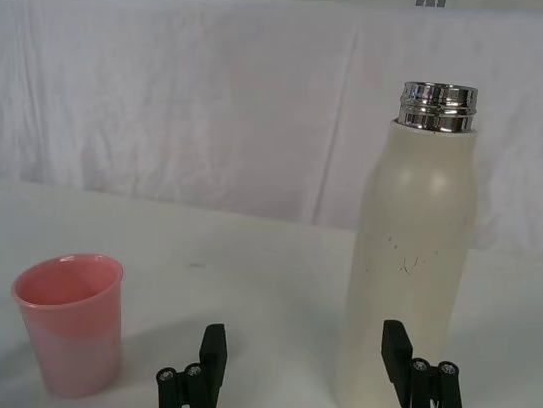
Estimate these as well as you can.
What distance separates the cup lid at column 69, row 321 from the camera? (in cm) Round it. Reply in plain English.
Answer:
The depth is 25 centimeters.
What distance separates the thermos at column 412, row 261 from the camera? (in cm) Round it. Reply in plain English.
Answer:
The depth is 21 centimeters.
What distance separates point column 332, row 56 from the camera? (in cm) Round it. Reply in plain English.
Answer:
The depth is 55 centimeters.
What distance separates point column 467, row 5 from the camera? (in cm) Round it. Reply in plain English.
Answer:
The depth is 68 centimeters.
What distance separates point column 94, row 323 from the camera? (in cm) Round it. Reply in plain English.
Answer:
The depth is 27 centimeters.
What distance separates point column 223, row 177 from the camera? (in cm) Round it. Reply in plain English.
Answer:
The depth is 67 centimeters.
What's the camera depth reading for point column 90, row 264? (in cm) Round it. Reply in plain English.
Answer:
Somewhere near 30 centimeters.
